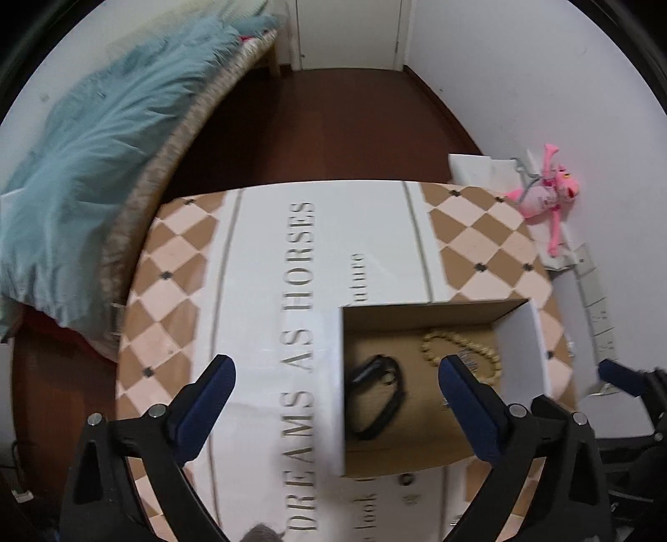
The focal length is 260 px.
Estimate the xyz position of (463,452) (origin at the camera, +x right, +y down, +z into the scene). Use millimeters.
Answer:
(98, 130, 146)

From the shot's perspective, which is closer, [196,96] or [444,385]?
[444,385]

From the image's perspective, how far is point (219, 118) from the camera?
4.036 feet

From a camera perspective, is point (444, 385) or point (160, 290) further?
point (160, 290)

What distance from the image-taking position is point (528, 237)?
0.30 m

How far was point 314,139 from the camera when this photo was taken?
1085 millimetres

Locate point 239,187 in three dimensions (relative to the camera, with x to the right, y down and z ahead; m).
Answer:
(-0.395, -0.394, 0.954)

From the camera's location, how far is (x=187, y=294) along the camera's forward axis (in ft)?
0.85

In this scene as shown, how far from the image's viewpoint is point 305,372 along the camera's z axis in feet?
0.74

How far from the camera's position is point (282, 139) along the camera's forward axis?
1.09m

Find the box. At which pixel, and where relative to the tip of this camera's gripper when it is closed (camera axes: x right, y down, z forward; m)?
[340,375], offset (0.004, 0.025, 0.028)

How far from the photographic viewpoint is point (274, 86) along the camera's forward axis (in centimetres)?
142.6

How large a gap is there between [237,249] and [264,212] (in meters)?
0.06

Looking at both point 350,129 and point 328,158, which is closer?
point 328,158

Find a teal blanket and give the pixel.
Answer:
(104, 146)

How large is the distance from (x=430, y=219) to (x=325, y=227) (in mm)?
133

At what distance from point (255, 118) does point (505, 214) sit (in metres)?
1.41

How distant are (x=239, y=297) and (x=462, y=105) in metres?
1.44

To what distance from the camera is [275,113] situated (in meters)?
1.22
